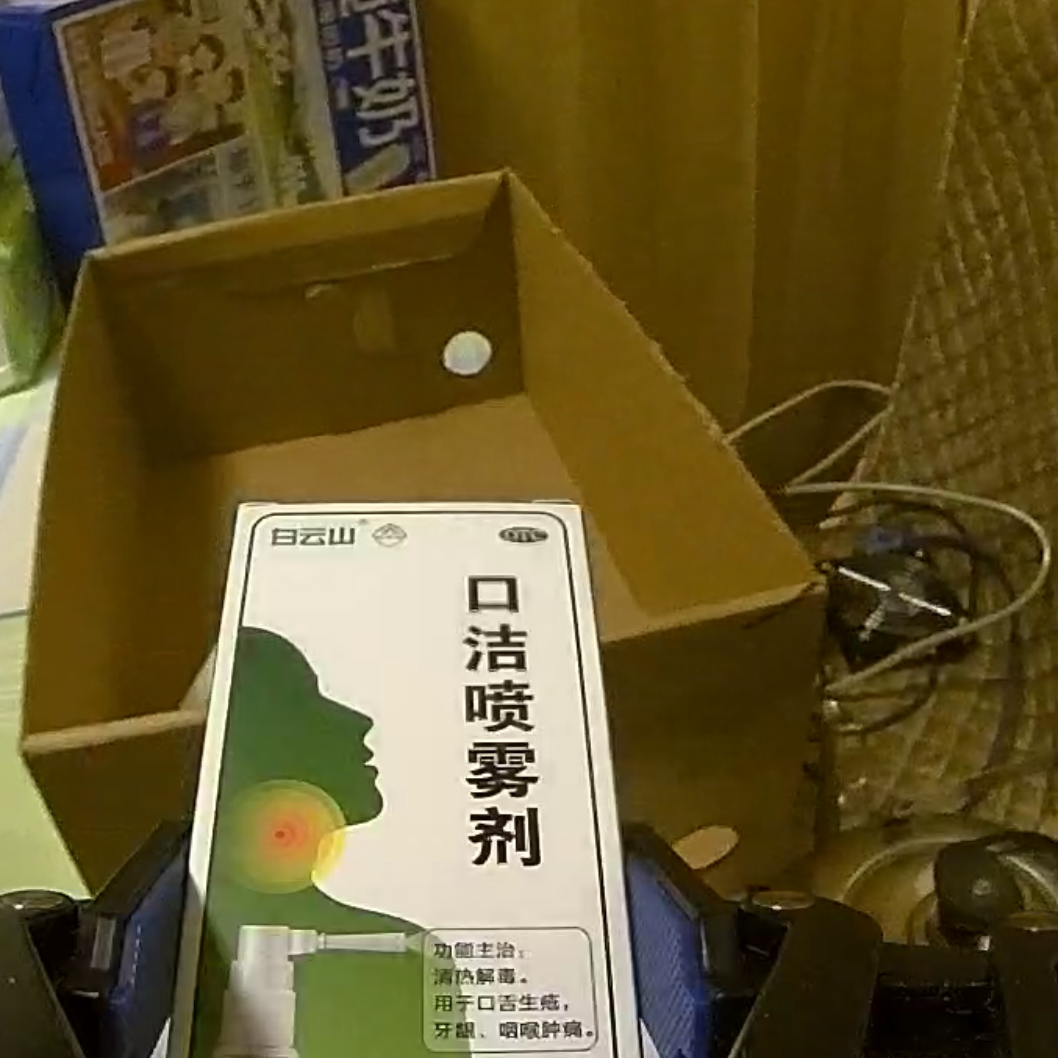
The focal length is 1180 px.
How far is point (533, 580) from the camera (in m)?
0.158
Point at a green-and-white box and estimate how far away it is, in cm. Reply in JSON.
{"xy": [410, 935], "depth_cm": 12.4}
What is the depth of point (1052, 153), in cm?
69.8
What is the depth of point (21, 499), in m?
0.615
